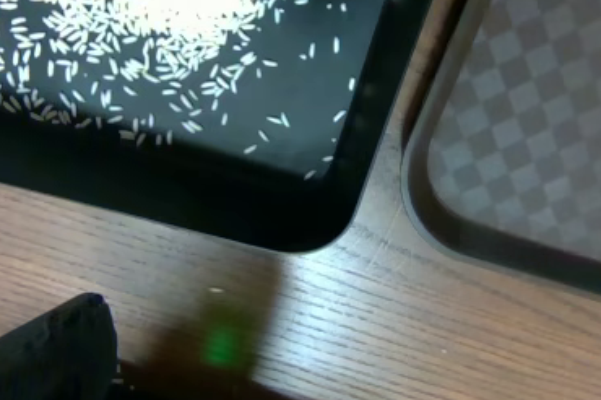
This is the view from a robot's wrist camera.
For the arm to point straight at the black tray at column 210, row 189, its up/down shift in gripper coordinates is 5.3 centimeters down.
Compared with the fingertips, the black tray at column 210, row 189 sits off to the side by 6.6 centimeters to the left.
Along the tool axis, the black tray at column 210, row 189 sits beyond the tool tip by 12.8 centimeters.
